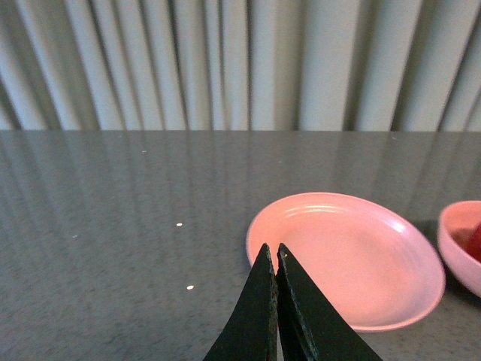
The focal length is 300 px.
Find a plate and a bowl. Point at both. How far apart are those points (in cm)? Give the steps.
Plate: at (374, 266), depth ≈ 32.4 cm
Bowl: at (460, 217), depth ≈ 33.7 cm
Difference across the image ≈ 11.6 cm
Depth difference = 33.7 - 32.4 = 1.3 cm
Total distance = √(difference across the image² + depth difference²) = √(11.6² + 1.3²) = 11.7 cm
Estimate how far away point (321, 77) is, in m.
0.603
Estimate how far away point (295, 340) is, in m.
0.070
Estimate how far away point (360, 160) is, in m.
0.575
